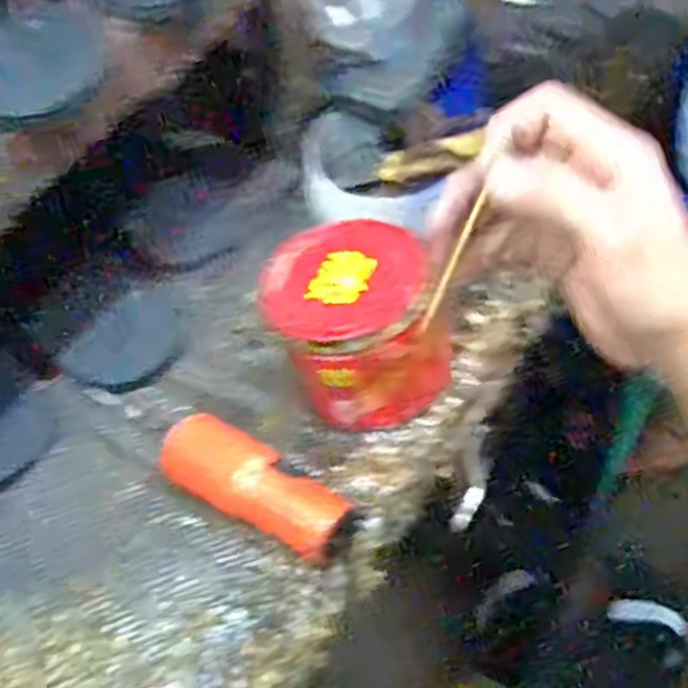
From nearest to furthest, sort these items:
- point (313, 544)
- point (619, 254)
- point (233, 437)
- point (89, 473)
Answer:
point (619, 254) → point (313, 544) → point (233, 437) → point (89, 473)

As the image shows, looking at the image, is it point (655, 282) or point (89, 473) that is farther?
point (89, 473)

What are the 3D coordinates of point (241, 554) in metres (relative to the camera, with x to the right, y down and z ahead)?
(-0.063, 0.130, 0.503)

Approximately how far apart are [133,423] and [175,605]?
0.131m

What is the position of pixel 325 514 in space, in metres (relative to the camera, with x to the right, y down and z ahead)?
(-0.011, 0.098, 0.467)

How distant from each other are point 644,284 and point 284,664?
0.281m

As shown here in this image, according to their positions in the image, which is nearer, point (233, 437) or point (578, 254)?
point (578, 254)

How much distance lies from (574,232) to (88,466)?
0.374 meters

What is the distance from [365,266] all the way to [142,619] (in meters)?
0.251

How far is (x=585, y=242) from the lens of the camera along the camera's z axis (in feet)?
1.152

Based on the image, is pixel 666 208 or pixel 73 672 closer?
pixel 666 208

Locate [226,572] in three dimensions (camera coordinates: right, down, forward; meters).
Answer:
(-0.072, 0.140, 0.497)

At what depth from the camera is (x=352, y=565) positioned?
1.598 feet

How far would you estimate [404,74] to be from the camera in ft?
2.103

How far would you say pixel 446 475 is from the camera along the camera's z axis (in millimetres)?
541

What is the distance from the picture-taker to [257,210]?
2.172 feet

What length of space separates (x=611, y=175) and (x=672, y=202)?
0.096ft

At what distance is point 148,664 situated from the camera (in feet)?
1.527

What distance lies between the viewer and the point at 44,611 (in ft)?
1.633

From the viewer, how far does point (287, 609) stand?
0.474 m

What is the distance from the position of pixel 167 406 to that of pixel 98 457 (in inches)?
2.31

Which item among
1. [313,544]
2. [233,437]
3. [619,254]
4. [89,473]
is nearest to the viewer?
[619,254]

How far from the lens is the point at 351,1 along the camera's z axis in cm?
63.1
